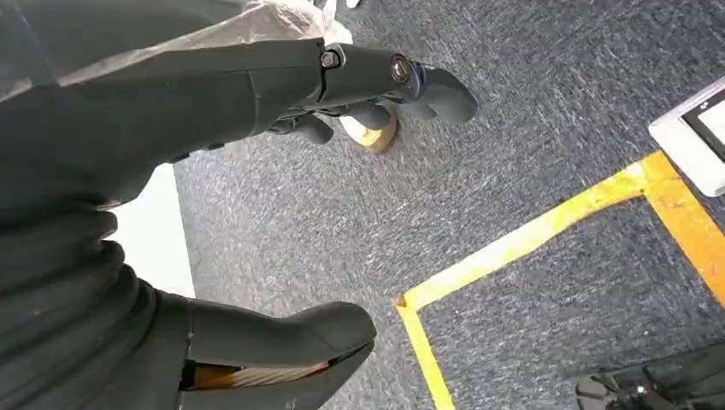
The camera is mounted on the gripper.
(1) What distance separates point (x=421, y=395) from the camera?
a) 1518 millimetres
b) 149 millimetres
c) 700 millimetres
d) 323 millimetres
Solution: c) 700 millimetres
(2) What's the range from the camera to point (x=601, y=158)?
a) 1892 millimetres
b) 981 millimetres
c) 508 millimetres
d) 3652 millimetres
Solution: c) 508 millimetres
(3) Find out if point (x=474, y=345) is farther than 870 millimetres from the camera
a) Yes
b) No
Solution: b) No
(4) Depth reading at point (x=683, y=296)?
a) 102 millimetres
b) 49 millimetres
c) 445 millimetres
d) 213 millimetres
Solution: c) 445 millimetres
